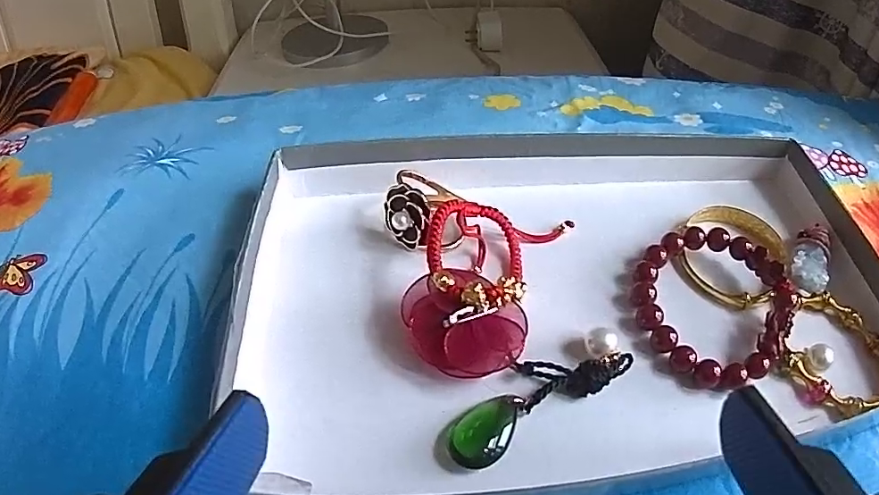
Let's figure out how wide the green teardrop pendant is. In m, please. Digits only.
0.020
